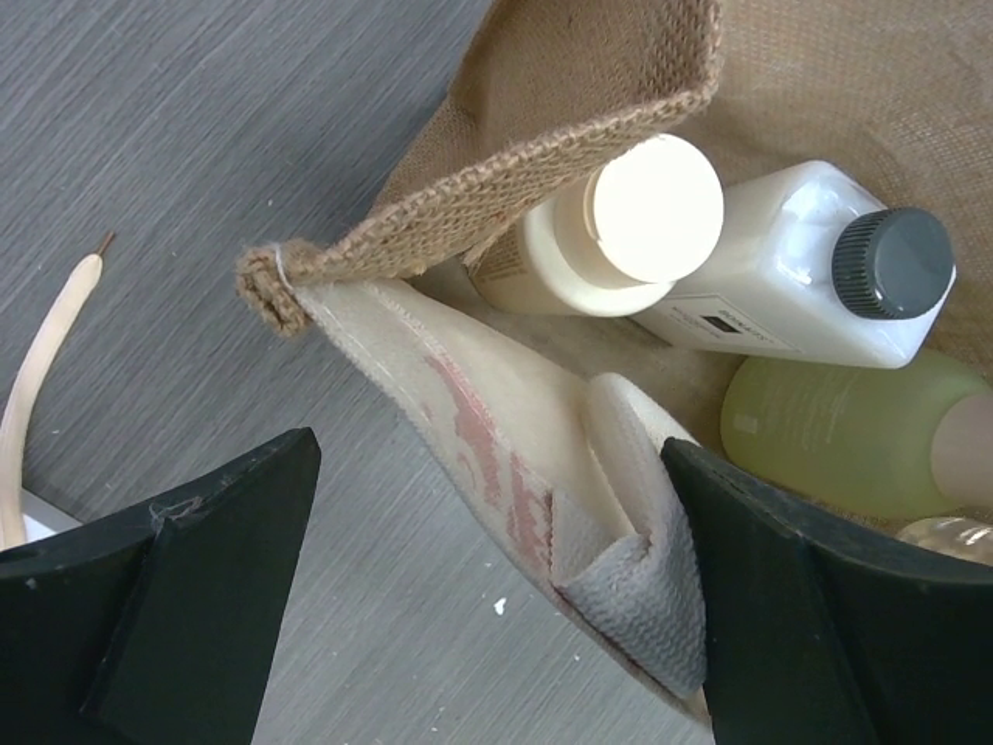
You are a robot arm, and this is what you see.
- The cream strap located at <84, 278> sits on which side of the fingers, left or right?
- Left
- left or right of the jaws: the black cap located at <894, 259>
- Right
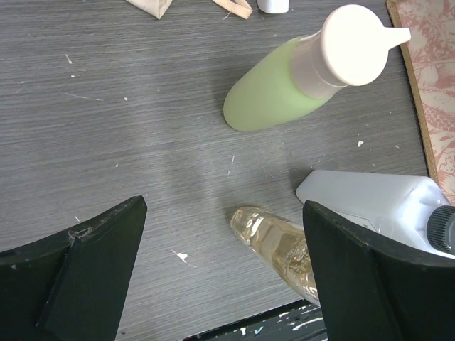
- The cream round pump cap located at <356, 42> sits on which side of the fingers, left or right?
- Right
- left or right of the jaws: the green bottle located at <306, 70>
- Right
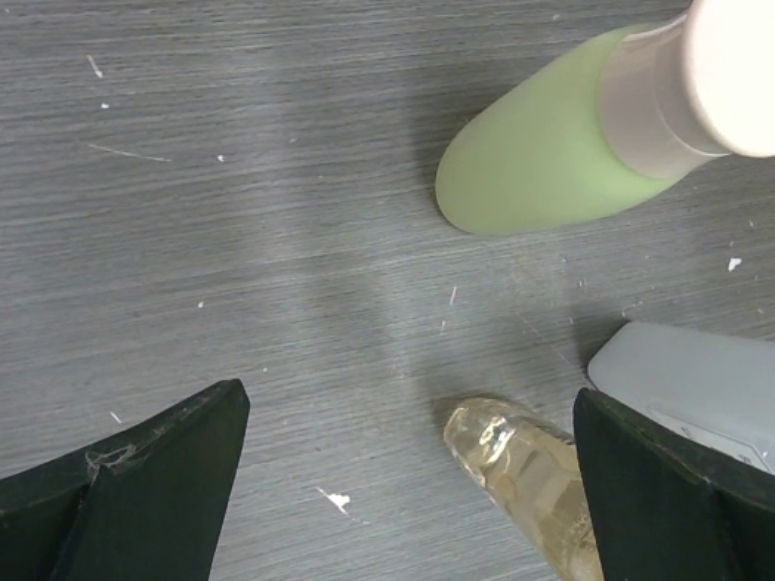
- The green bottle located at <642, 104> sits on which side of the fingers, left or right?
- Right
